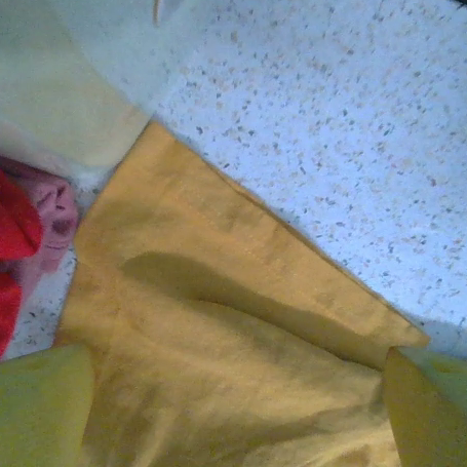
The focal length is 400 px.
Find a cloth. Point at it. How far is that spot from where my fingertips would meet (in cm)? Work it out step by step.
Where the fingertips would meet: at (237, 366), depth: about 9.3 cm
Cloth: at (239, 349), depth: about 18.8 cm
Forward = object depth - fingertip depth = 18.8 - 9.3 = 9.5 cm
Right of the fingertips: about 0.2 cm
Down from the fingertips: about 2.7 cm
Straight-line distance = sqrt(forward^2 + right^2 + down^2) = sqrt(9.5^2 + 0.2^2 + 2.7^2) = 9.9 cm
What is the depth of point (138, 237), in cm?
19.0
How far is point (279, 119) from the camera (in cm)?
20.5
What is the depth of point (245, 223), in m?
0.20
